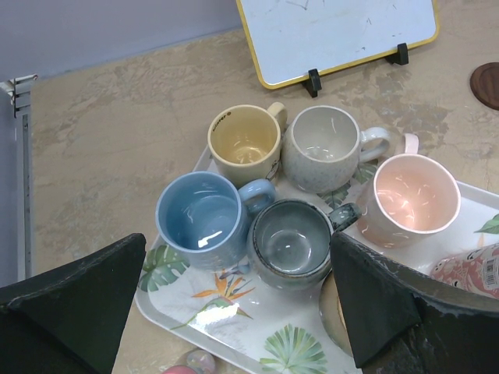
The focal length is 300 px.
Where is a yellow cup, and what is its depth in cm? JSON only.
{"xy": [245, 132], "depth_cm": 37.8}
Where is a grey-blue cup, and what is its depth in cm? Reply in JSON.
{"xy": [288, 241], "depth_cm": 36.6}
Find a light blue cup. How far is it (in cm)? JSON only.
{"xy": [203, 220], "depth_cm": 38.9}
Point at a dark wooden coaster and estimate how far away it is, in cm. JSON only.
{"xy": [484, 82], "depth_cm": 46.0}
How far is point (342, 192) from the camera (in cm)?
40.2
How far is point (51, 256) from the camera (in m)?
0.40
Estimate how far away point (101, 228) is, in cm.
40.7
